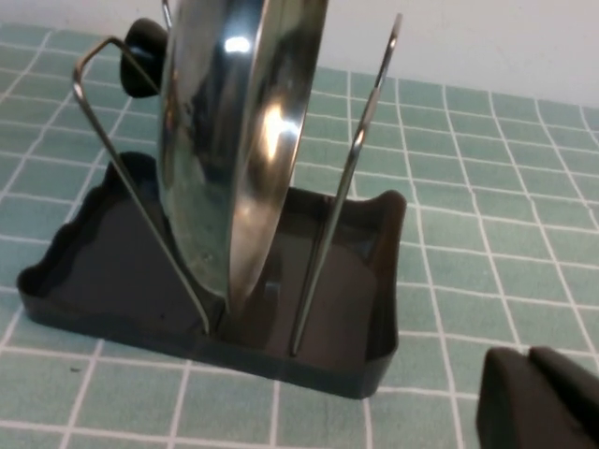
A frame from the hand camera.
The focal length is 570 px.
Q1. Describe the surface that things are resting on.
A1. It is a green tiled surface with pale grout lines.

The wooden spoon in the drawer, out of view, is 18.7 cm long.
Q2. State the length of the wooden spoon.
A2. 18.7 cm

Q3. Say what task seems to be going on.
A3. A shiny pot lid seems to be being placed on, or taken from, a rack.

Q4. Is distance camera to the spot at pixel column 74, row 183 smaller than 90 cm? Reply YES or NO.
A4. YES

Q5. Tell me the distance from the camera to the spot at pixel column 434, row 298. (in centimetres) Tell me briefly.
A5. Maybe 38.3 cm.

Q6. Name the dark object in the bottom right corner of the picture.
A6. It looks like part of the gripper, dark and blurry at the edge of the view.

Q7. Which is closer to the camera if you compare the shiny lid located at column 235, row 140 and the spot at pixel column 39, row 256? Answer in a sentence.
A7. Pretty sure it's the shiny lid located at column 235, row 140.

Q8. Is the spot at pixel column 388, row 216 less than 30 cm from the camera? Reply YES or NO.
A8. NO

